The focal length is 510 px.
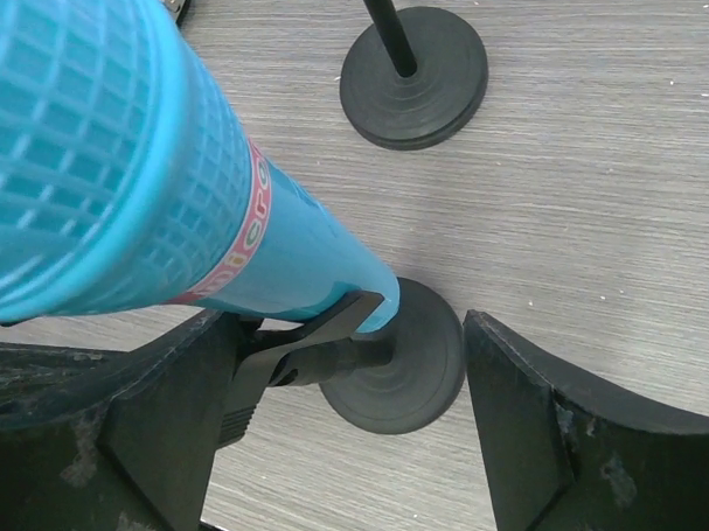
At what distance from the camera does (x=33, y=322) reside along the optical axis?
470 mm

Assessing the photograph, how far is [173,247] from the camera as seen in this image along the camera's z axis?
3.26 inches

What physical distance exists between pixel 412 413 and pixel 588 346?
121 millimetres

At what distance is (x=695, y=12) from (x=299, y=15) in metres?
0.30

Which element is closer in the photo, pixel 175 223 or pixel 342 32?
pixel 175 223

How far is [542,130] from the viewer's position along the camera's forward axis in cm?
35.4

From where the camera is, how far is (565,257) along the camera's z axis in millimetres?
334

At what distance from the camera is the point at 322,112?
41.1 cm

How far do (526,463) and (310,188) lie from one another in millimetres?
330

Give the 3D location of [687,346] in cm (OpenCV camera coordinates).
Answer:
(20.3, 4.9, 30.3)

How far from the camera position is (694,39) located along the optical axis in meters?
0.33

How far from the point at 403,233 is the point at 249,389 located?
0.23 metres

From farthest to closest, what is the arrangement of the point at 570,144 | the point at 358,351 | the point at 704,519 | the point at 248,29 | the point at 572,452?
the point at 248,29 > the point at 570,144 > the point at 358,351 > the point at 572,452 > the point at 704,519

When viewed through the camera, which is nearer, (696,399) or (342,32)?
(696,399)

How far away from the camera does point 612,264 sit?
1.065 feet

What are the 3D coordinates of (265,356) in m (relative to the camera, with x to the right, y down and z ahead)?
(-0.029, 0.030, 0.165)

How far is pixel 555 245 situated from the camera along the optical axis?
33.8cm

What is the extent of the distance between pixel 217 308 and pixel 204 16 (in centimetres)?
43.1

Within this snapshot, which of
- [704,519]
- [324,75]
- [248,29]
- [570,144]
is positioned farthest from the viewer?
[248,29]

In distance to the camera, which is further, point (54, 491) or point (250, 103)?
point (250, 103)

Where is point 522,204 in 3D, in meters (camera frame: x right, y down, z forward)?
(0.117, -0.042, 0.349)

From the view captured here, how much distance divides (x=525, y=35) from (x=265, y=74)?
0.21 m

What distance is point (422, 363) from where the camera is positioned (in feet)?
1.11
